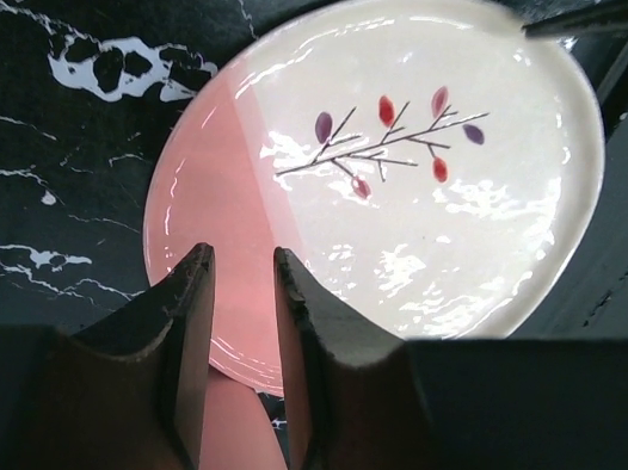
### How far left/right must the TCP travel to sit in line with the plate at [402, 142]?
2.6 inches to the right

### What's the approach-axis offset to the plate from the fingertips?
2.5 inches

